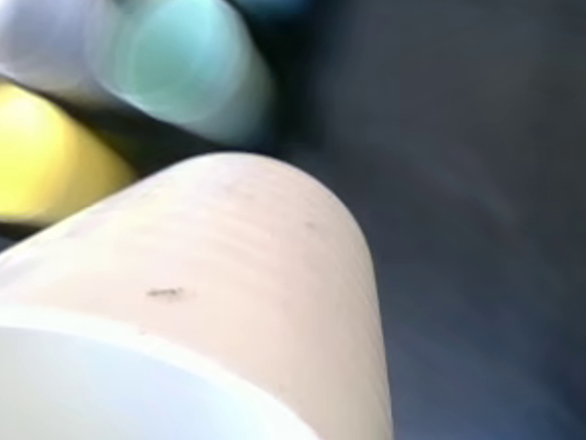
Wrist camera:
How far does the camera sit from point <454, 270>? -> About 0.376 meters.
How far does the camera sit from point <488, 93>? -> About 0.389 meters.
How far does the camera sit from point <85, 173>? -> About 0.399 meters.
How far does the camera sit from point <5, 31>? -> About 0.416 meters.
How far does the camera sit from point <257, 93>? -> About 0.387 meters.
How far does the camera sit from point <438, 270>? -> About 0.379 meters.
